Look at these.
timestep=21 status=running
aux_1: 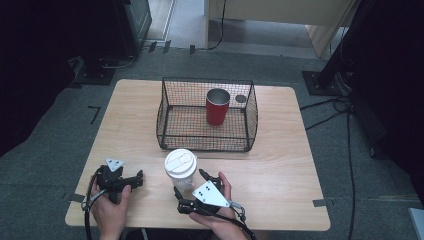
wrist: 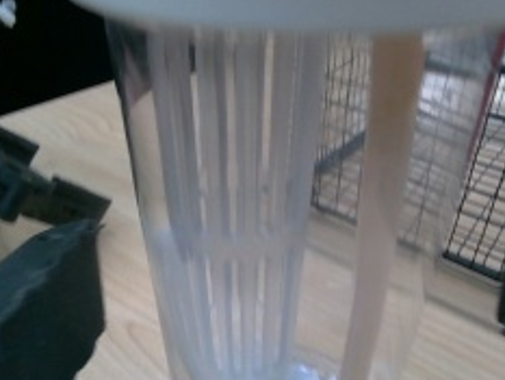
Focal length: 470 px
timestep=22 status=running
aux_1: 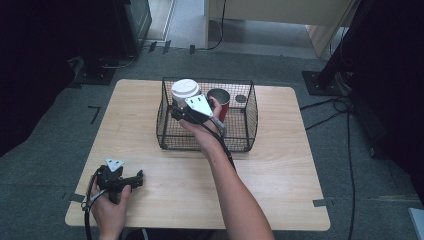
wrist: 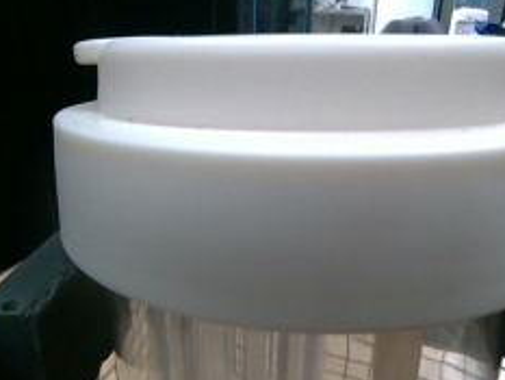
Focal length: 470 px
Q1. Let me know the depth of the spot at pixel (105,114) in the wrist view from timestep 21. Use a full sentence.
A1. In camera coordinates, the spot at pixel (105,114) in the wrist view from timestep 21 has a depth of 0.415m.

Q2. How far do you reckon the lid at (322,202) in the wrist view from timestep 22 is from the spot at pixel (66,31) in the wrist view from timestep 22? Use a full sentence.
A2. The lid at (322,202) in the wrist view from timestep 22 and the spot at pixel (66,31) in the wrist view from timestep 22 sit about 1.343m from each other.

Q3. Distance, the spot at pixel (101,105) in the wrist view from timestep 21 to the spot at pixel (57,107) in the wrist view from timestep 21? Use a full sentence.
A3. The direct distance between the spot at pixel (101,105) in the wrist view from timestep 21 and the spot at pixel (57,107) in the wrist view from timestep 21 works out to 0.038m.

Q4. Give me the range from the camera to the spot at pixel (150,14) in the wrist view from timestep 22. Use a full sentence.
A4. The range from the camera to the spot at pixel (150,14) in the wrist view from timestep 22 is 1.256m.

